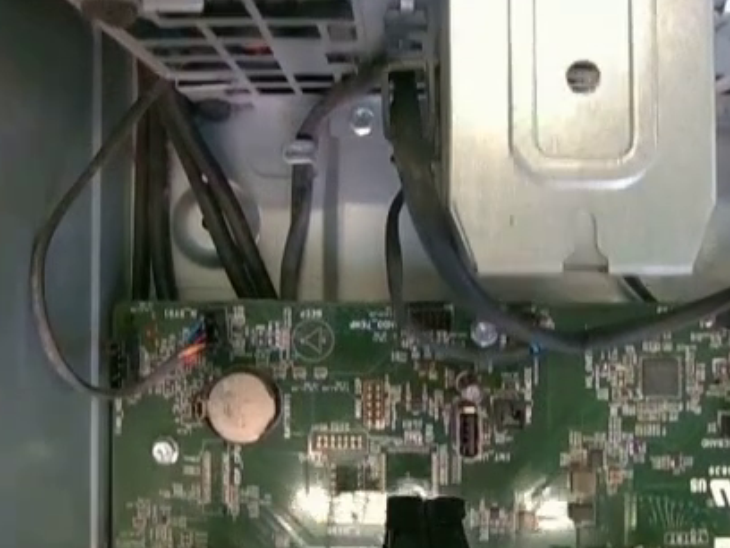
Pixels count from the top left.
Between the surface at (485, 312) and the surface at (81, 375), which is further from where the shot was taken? The surface at (81, 375).
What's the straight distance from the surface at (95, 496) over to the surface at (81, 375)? About 38 mm.
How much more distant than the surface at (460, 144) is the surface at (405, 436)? About 83 mm.
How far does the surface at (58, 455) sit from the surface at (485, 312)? About 117 mm.
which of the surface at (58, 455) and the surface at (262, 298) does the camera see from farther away The surface at (262, 298).
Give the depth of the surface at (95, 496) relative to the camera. About 208 mm.
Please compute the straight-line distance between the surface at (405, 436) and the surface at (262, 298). About 61 mm.
